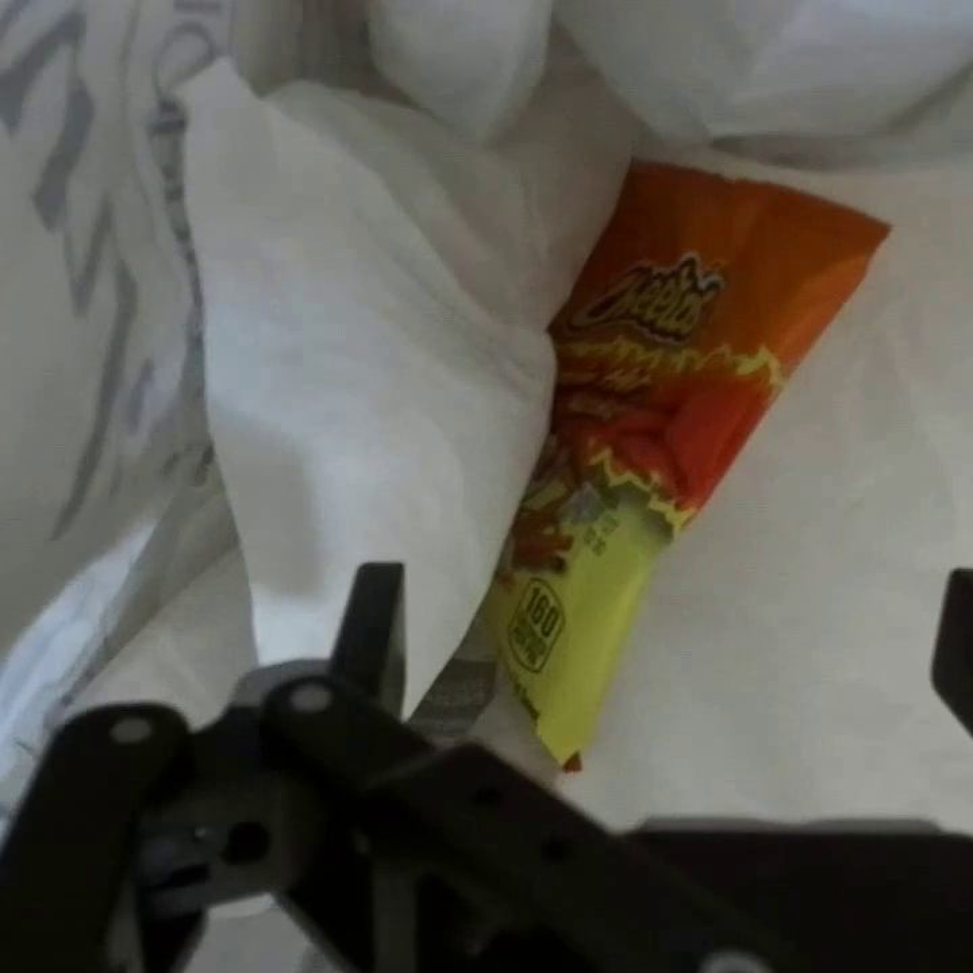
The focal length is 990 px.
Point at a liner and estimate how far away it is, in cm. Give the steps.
Pixel: (395, 311)
Opposite edges: (408, 105), (418, 700)
Size in pixels = √((418 - 408)² + (700 - 105)²) = 595 px
True size ≈ 11.7 cm
Distance from the camera = focal length · true size / size in pixels = 990 · 11.7 / 595 = 19.5 cm
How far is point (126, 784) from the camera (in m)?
0.097
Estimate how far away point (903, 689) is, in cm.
18.5
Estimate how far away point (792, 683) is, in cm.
20.0
